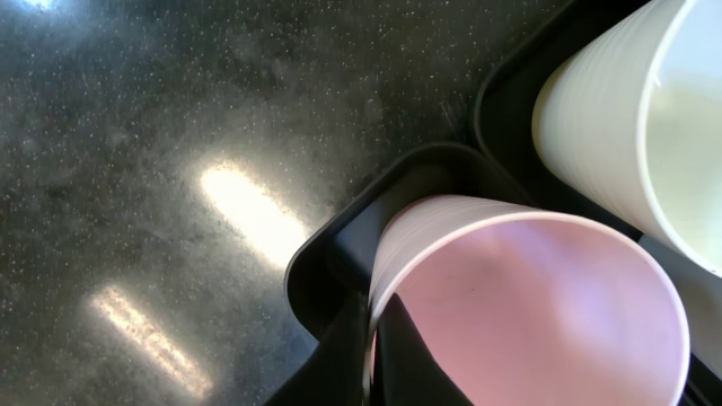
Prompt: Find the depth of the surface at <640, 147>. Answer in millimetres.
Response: 72mm

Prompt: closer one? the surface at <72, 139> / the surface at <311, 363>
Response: the surface at <311, 363>

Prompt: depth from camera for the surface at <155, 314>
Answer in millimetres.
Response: 184mm

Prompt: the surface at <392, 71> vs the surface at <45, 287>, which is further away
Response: the surface at <45, 287>

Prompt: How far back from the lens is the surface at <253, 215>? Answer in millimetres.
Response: 172mm

